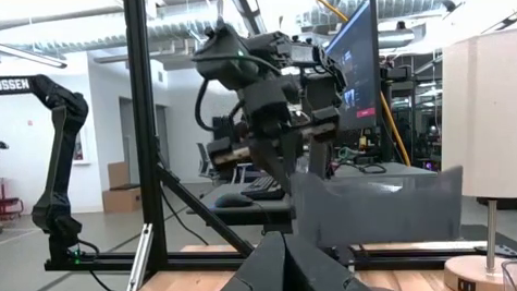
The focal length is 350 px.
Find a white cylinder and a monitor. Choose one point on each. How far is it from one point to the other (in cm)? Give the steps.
White cylinder: at (502, 65), depth ≈ 50.0 cm
Monitor: at (353, 49), depth ≈ 116.3 cm
Offset in the image plane ≈ 27.6 cm
Depth offset = 116.3 − 50.0 = 66.3 cm
Distance = √(offset in the image plane² + depth offset²) = √(27.6² + 66.3²) = 71.8 cm
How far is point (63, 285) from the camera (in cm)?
286.0
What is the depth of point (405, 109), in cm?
422.0
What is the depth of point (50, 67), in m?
5.263
